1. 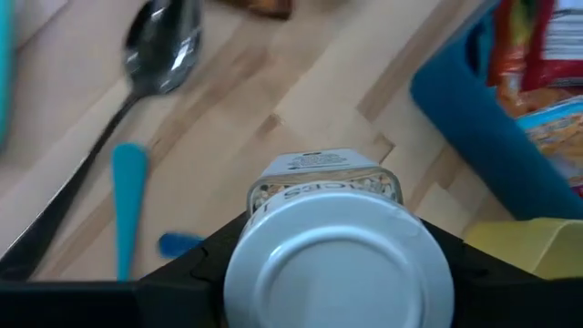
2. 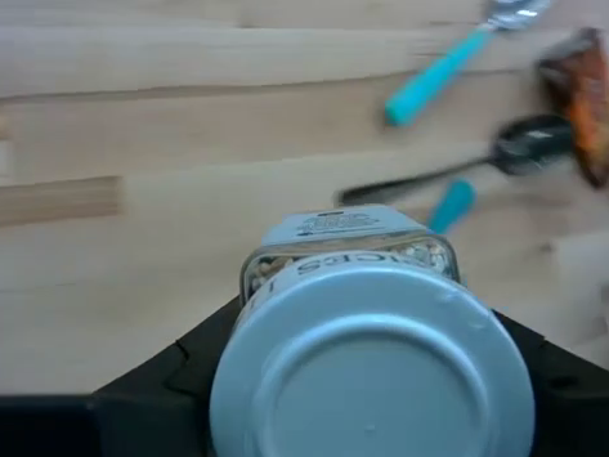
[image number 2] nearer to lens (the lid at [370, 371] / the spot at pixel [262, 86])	the lid at [370, 371]
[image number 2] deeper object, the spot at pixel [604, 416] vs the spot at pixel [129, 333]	the spot at pixel [129, 333]
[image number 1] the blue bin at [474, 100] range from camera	18.1 cm
